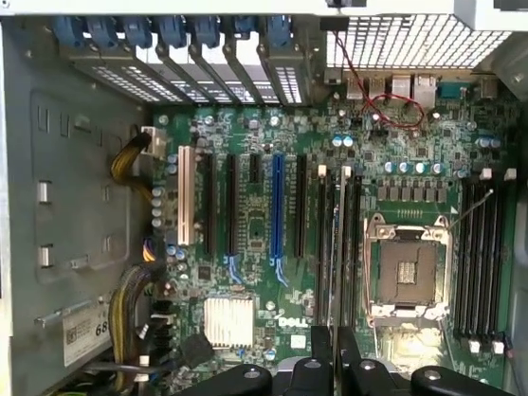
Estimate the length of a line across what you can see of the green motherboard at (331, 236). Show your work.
Actual size ≈ 26.8 cm
Endpoints: (154, 239), (459, 235)
Size in pixels = √((459 − 154)² + (239 − 235)²) = 305 px
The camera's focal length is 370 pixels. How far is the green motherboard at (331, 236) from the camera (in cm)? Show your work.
Depth = focal length × actual size ÷ size in pixels = 370 × 26.8 ÷ 305 = 32.5 cm
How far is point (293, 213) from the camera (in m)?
0.33
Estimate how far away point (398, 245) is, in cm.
32.8
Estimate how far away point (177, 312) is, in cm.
34.6
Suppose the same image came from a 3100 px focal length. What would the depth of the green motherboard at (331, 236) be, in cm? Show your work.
Depth = focal length × actual size ÷ size in pixels = 3100 × 26.8 ÷ 305 = 272.4 cm
